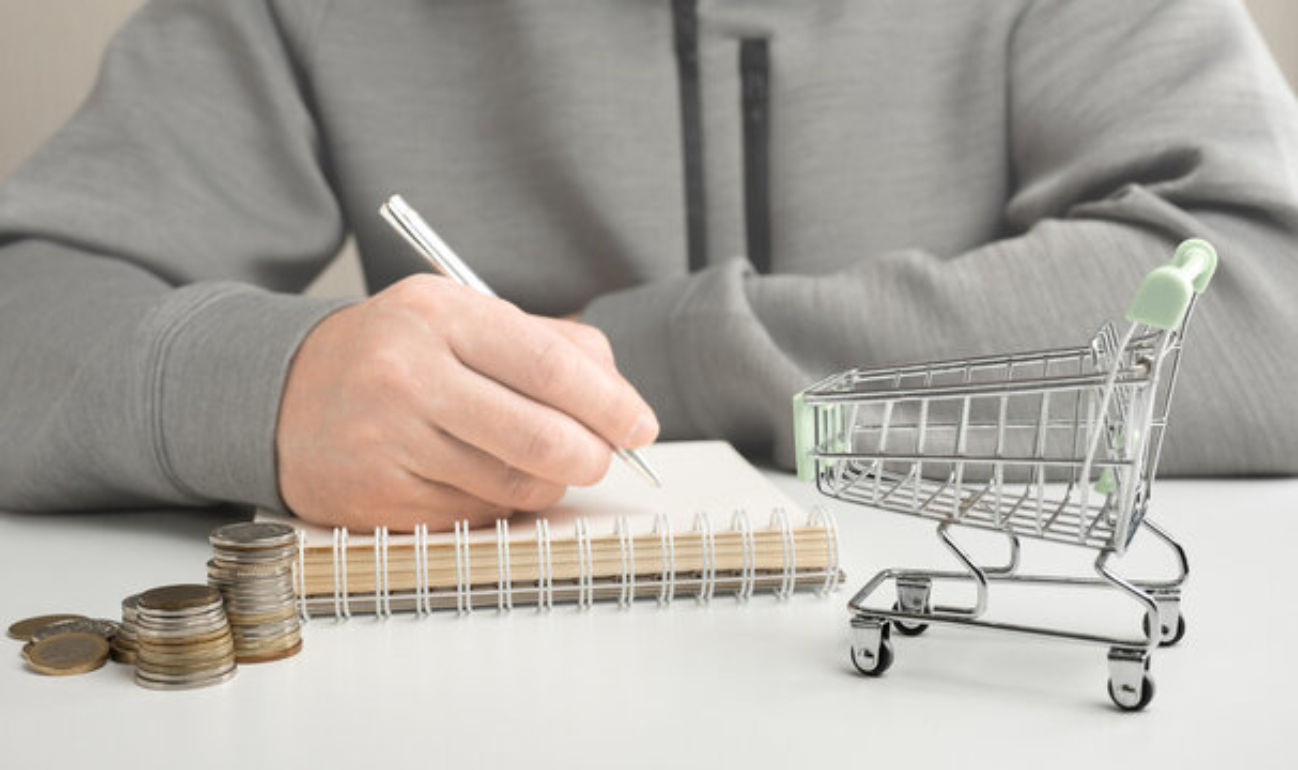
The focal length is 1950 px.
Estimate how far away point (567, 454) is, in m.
0.533
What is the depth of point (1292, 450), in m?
0.688
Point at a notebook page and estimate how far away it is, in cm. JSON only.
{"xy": [634, 497], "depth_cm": 58.5}
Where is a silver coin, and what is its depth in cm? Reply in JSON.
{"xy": [184, 683], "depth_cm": 45.8}
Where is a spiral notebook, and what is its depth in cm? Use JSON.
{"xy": [586, 548], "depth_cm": 51.9}
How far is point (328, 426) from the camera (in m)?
0.553
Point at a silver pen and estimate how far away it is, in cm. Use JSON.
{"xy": [471, 281], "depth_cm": 58.3}
